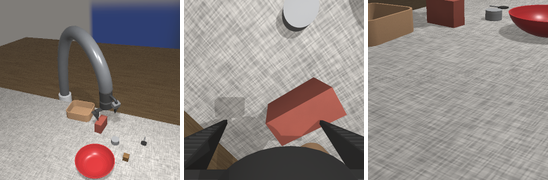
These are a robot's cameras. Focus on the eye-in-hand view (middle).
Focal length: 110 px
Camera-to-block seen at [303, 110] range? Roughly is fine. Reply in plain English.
The depth is 128 mm.
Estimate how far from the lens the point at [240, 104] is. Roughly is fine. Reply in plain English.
The camera is 189 mm from the point at [240, 104].
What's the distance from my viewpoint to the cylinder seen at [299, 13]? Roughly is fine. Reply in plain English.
Approximately 132 mm.
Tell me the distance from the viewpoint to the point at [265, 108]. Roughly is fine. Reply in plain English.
Approximately 191 mm.
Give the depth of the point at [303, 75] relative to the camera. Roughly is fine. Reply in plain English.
About 175 mm.
